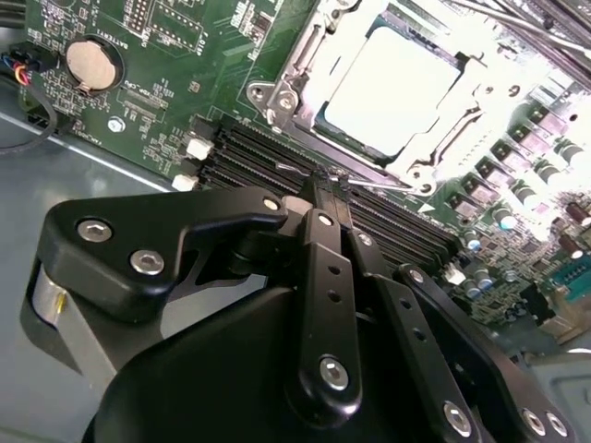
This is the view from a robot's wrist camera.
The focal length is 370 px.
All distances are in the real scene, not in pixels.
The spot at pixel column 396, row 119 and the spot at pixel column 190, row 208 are 0.10 m apart.
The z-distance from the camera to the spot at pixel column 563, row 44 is 0.14 m.
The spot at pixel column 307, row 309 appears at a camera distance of 0.07 m.
